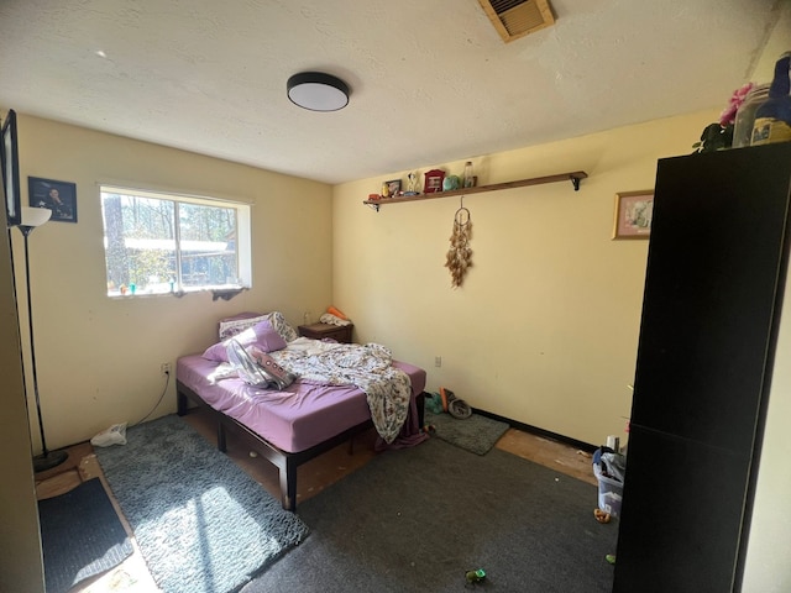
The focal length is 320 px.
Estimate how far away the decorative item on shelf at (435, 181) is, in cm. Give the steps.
Endpoints: (434, 169), (434, 193)
Real size ≈ 24.2 cm
Size in pixels = 193 - 169 = 24 px
Distance = focal length * real size / size in pixels = 320 * 24.2 / 24 = 322.7 cm
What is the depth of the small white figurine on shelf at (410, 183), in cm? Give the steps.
Endpoints: (411, 171), (410, 196)
Real size ≈ 26.5 cm
Size in pixels = sqrt((411 - 410)^2 + (196 - 171)^2) = 25 px
Distance = focal length * real size / size in pixels = 320 * 26.5 / 25 = 339.2 cm
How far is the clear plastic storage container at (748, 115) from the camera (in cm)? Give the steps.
Endpoints: (760, 83), (737, 147)
Real size ≈ 23.2 cm
Size in pixels = sqrt((760 - 737)^2 + (147 - 83)^2) = 68 px
Distance = focal length * real size / size in pixels = 320 * 23.2 / 68 = 109.2 cm
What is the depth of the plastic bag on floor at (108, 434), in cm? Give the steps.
Endpoints: (90, 439), (126, 433)
Real size ≈ 28.7 cm
Size in pixels = sqrt((126 - 90)^2 + (439 - 433)^2) = 36 px
Distance = focal length * real size / size in pixels = 320 * 28.7 / 36 = 255.1 cm
